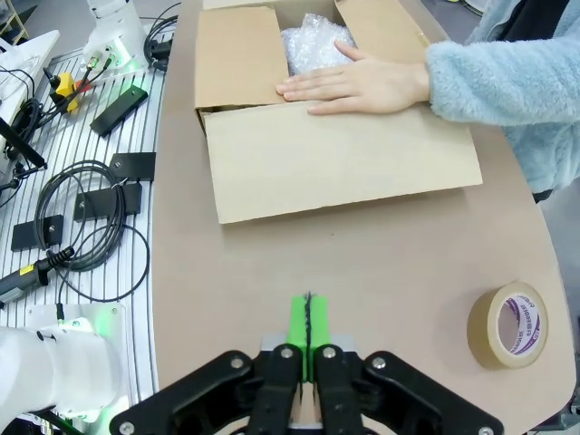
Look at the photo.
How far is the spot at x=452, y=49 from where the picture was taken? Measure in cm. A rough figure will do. 30 centimetres.
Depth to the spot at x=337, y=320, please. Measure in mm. 367 millimetres.
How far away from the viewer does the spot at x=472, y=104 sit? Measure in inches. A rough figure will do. 12 inches.
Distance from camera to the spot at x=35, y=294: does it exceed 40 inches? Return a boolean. False
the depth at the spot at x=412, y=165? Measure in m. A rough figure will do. 0.36 metres.
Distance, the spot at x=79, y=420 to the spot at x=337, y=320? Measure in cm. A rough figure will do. 48 centimetres.
